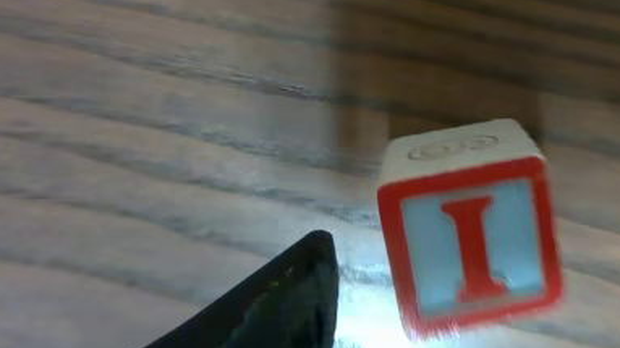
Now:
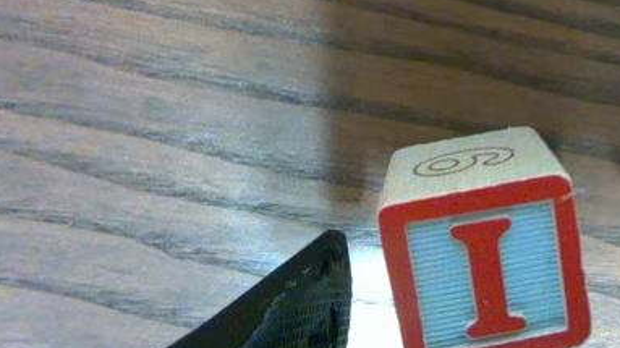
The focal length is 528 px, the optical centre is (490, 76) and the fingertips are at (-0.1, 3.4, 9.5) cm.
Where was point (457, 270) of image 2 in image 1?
[446, 241]
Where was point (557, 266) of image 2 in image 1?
[535, 238]
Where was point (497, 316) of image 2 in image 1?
[482, 282]
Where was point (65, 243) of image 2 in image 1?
[92, 227]
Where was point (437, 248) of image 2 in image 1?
[429, 222]
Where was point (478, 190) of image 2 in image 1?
[465, 170]
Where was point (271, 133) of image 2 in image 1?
[279, 125]
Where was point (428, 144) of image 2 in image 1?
[421, 134]
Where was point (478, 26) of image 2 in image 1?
[466, 29]
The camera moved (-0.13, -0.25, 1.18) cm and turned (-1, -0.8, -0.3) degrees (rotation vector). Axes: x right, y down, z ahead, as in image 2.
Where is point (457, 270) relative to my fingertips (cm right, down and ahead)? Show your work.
Match in image 1: (446, 241)
Lens distortion: small
Corrected for the turn = (446, 241) rotated by (1, 0.8, 0.3) degrees = (453, 231)
Disparity in y = 231 - 270 = -39 px
Pixels from centre = 231 - 76 = 155 px
Depth = (focal length × move down - pixels from centre × move ahead) / disparity = (528 × (-0.25) - 155 × 1.18) / (-39) = (-132 - 182.9) / (-39) = -314.9 / (-39) = 8.1 cm
Right of the camera = (x - centre x) × depth / focal length = (457 - 490) × 8.1 / 528 = -0.5 cm
Down from the camera = (y - centre y) × depth / focal length = (270 - 76) × 8.1 / 528 = 3.0 cm
Offset = (right, down, depth) - fingertips = (-0.5, 3.0, 8.1) - (-0.1, 3.4, 9.5) = (-0.4, -0.4, -1.4) cm
Is that point where the fingertips would close? yes
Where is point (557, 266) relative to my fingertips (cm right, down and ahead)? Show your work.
Match in image 1: (535, 238)
Lens distortion: small
Corrected for the turn = (535, 238) rotated by (1, 0.8, 0.3) degrees = (541, 228)
Disparity in y = 228 - 266 = -38 px
Pixels from centre = 228 - 76 = 152 px
Depth = (focal length × move down - pixels from centre × move ahead) / disparity = (528 × (-0.25) - 152 × 1.18) / (-38) = (-132 - 179.36) / (-38) = -311.36 / (-38) = 8.2 cm
Right of the camera = (x - centre x) × depth / focal length = (557 - 490) × 8.2 / 528 = 1.0 cm
Down from the camera = (y - centre y) × depth / focal length = (266 - 76) × 8.2 / 528 = 3.0 cm
Offset = (right, down, depth) - fingertips = (1.0, 3.0, 8.2) - (-0.1, 3.4, 9.5) = (1.1, -0.4, -1.3) cm
Is that point where the fingertips would close? yes
